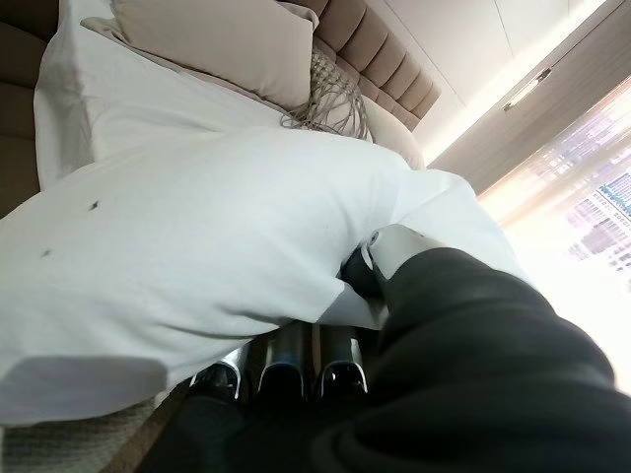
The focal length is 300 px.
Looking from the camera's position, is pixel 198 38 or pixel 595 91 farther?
pixel 595 91

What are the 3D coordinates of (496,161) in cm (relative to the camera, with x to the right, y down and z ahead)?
(144.2, -58.7, 236.3)

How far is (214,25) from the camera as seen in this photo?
2.350ft

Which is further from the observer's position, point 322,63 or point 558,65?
point 558,65

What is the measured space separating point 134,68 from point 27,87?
0.758 feet

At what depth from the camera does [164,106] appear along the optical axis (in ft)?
1.790

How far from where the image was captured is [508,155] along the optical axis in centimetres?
230.5

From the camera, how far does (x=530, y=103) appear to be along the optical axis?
210.7 cm

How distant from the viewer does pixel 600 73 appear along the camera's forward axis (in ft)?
6.097

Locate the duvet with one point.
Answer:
[197,227]

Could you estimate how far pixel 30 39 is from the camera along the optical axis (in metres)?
0.671

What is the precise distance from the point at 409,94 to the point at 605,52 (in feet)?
4.291

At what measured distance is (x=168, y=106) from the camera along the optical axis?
0.555 meters

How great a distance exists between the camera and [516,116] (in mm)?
2187

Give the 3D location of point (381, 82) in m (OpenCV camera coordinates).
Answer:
(0.337, -0.739, 1.453)

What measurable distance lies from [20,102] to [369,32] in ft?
3.879

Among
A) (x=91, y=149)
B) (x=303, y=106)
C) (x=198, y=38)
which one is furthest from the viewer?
(x=303, y=106)

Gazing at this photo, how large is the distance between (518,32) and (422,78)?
0.704 m
